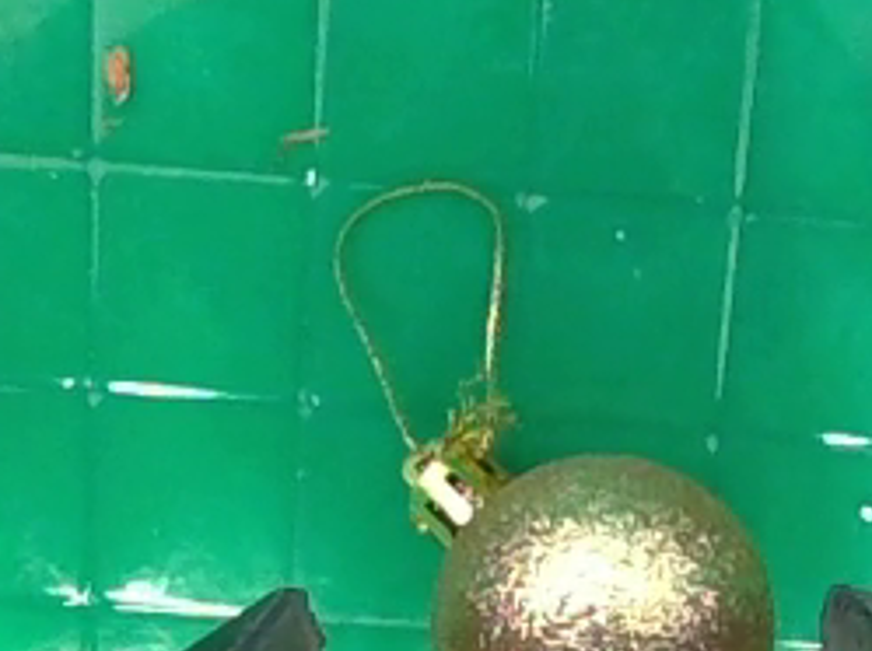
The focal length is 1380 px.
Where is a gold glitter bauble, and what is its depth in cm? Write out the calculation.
Pixel: (607, 603)
Edge pixels: (436, 628), (772, 628)
Size in pixels = 772 - 436 = 336 px
Physical size ~ 3.6 cm
Distance from the camera = focal length * physical size / size in pixels = 1380 * 3.6 / 336 = 14.8 cm
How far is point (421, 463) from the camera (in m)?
0.167
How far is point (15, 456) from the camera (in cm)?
16.7
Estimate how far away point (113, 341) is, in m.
0.165
